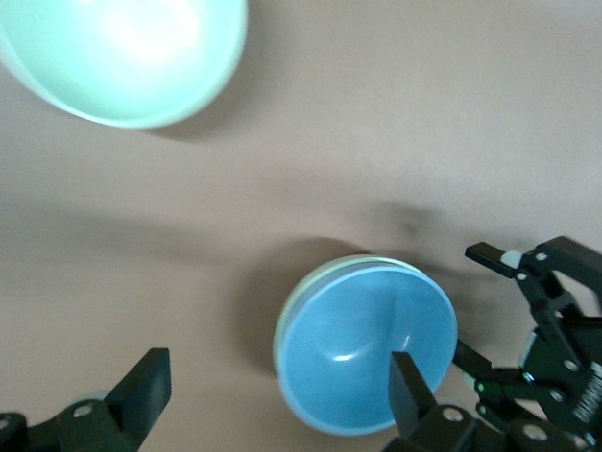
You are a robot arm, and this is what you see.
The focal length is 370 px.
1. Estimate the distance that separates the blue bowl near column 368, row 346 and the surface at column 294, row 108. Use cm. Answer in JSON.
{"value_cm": 20.4}
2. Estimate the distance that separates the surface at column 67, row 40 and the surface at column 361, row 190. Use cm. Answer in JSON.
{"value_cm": 22.5}
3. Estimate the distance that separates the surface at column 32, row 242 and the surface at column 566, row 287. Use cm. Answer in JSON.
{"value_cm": 43.3}
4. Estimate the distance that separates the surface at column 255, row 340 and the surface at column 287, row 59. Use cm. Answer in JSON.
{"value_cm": 22.6}
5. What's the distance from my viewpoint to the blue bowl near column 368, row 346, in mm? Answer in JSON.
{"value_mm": 316}
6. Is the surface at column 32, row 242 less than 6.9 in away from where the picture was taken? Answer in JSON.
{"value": false}
